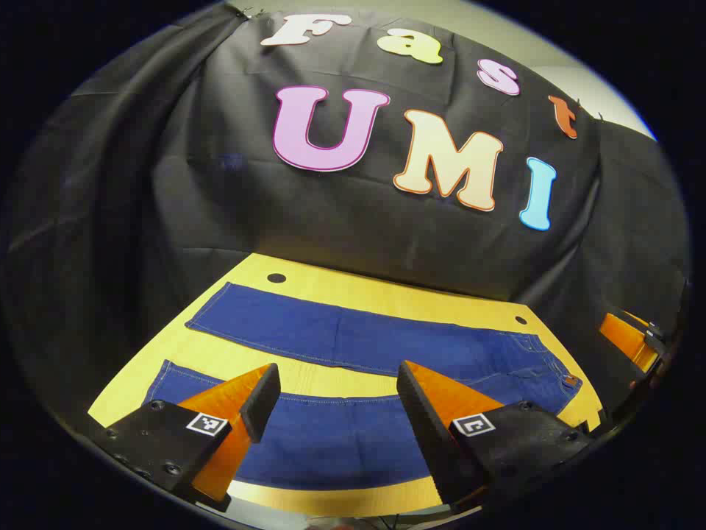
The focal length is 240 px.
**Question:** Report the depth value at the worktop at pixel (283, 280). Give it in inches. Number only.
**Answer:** 23

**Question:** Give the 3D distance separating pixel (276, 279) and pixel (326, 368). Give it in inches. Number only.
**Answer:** 13

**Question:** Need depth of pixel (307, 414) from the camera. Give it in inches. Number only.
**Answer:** 10

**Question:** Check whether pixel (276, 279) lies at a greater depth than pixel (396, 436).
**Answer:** yes

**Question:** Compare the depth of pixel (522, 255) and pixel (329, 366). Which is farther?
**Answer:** pixel (522, 255)

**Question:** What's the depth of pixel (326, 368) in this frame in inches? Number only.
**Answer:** 14

